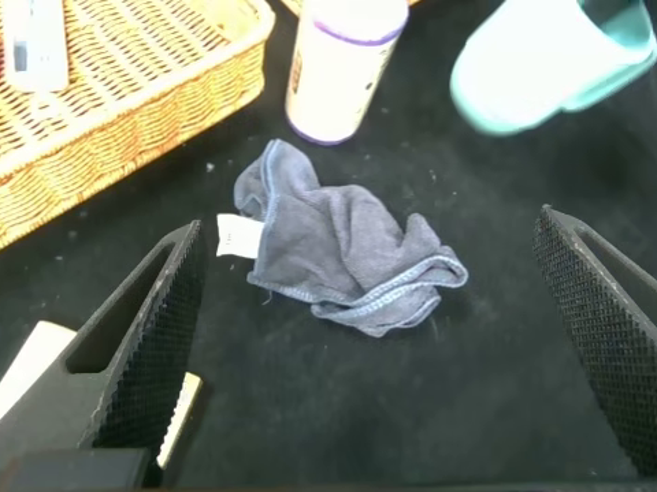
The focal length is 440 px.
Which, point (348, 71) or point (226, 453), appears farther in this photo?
point (348, 71)

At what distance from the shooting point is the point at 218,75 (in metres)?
0.30

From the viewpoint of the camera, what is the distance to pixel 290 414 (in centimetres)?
27.1

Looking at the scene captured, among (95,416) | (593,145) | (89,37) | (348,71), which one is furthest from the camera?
(593,145)

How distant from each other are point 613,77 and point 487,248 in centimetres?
14.3

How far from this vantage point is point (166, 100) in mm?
279

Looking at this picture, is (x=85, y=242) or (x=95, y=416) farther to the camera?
(x=85, y=242)

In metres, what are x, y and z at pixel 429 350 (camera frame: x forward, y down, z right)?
(0.303, 0.072, 0.069)

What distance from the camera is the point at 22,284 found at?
0.892ft

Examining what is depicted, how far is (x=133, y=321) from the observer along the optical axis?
8.6 centimetres

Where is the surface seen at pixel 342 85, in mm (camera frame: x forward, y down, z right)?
(296, -108, 10)

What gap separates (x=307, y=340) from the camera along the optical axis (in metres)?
0.29

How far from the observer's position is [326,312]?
0.935ft

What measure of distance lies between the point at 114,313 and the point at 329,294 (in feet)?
0.65

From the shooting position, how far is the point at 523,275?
0.34 m

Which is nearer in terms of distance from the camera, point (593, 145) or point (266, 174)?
point (266, 174)

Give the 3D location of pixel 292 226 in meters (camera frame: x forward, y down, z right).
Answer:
(0.272, -0.012, -0.022)

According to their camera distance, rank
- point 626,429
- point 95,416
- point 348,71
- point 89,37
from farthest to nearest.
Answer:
point 89,37, point 348,71, point 626,429, point 95,416

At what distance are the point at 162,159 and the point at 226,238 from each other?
10.0 cm

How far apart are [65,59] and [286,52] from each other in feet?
0.56

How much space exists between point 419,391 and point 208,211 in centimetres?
19.0

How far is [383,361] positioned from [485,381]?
0.07 meters

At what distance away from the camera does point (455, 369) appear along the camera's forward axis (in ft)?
0.99
